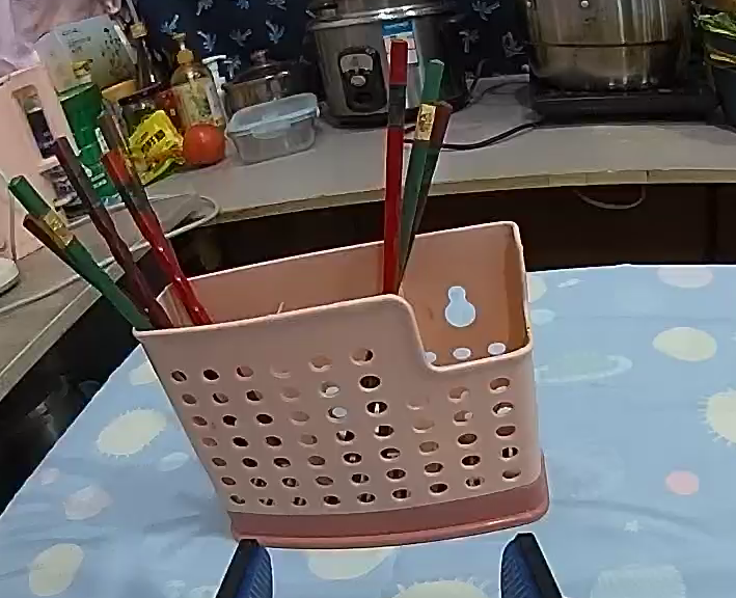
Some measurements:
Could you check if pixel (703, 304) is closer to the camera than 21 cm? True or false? False
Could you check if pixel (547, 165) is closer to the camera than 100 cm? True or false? True
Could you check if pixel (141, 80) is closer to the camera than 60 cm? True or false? False
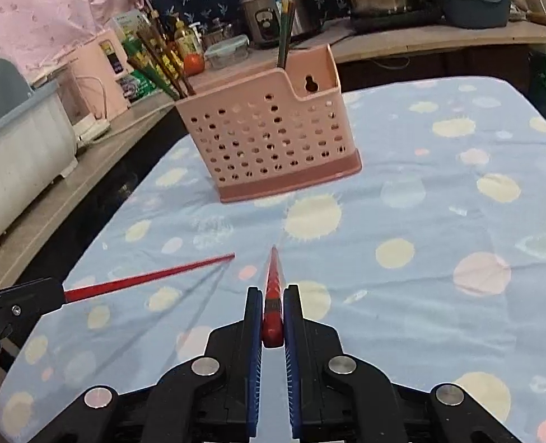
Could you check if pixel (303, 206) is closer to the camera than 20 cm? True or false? False
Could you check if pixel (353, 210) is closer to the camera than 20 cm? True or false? False
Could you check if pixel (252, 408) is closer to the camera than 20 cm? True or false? True
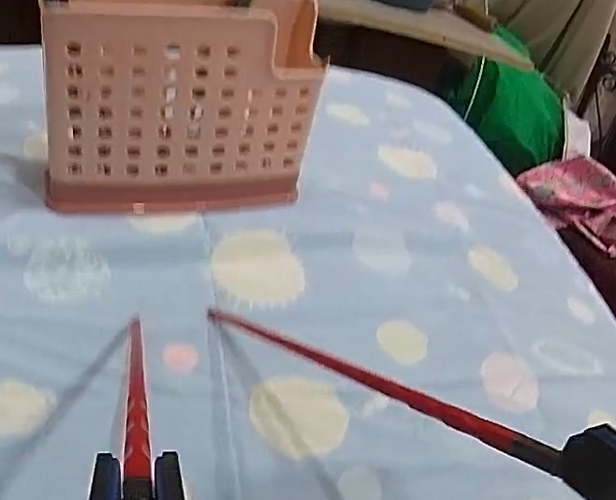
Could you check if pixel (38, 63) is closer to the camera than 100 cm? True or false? True
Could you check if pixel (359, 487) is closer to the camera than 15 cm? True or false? False
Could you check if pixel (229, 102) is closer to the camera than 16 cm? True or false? False
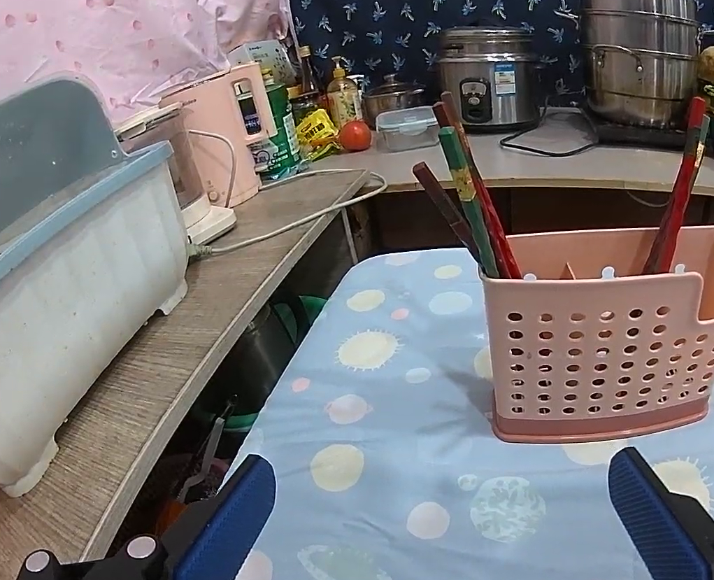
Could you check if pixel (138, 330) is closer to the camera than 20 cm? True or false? False
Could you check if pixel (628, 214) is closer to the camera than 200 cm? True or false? True
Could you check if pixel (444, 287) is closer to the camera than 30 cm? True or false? False
